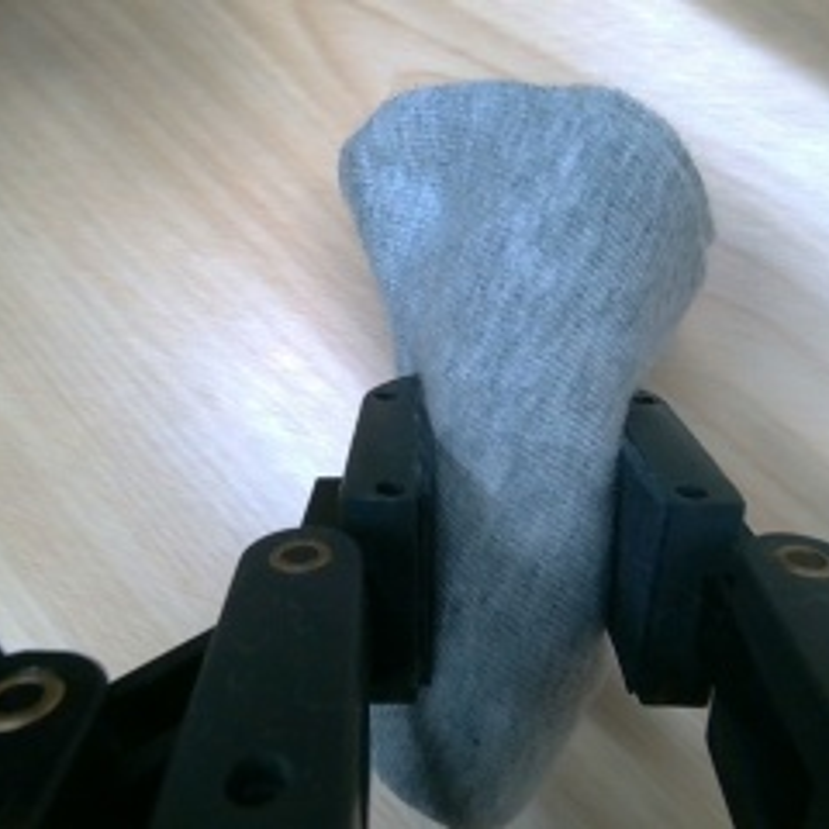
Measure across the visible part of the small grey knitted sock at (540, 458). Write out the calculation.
True span ≈ 7.6 cm
Edge pixels: (518, 85), (558, 751)
Span in pixels = √((558 − 518)² + (751 − 85)²) = 667 px
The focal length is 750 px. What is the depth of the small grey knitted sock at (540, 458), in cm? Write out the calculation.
Depth = focal length × true span ÷ span in pixels = 750 × 7.6 ÷ 667 = 8.5 cm
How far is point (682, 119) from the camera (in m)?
0.125
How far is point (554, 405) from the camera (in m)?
0.081
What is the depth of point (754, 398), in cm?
11.8
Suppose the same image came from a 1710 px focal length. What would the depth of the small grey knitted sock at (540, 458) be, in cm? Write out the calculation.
Depth = focal length × true span ÷ span in pixels = 1710 × 7.6 ÷ 667 = 19.5 cm
